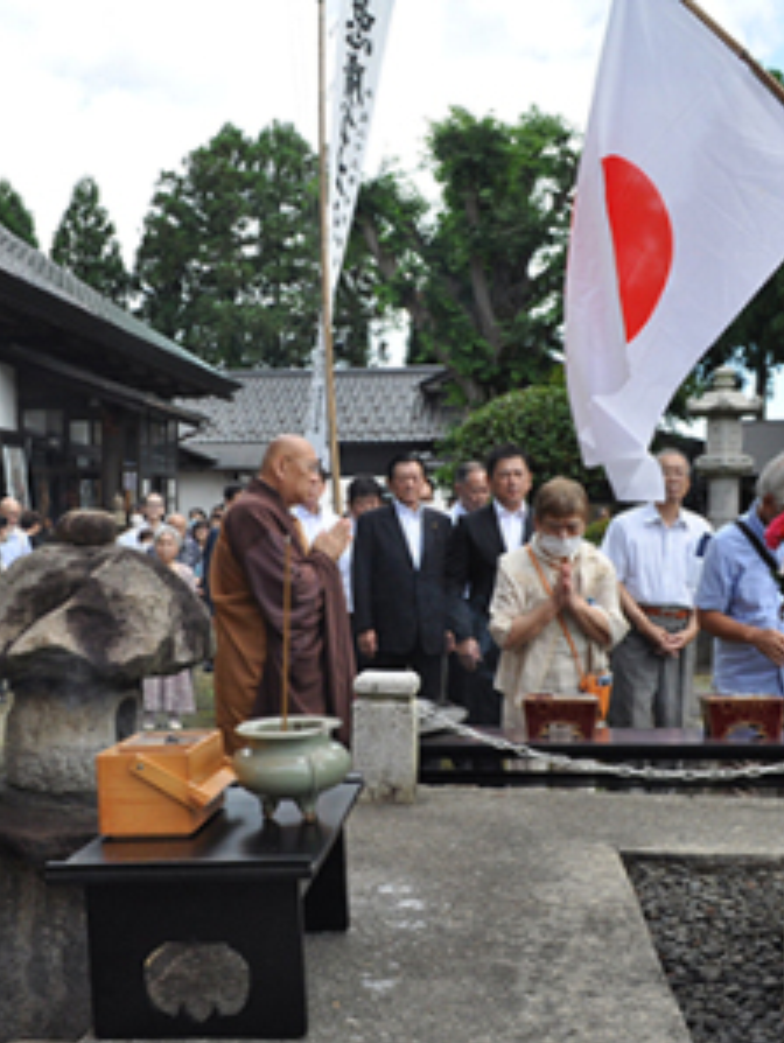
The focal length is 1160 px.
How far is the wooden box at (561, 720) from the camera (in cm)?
525.0
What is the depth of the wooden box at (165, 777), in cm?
273.2
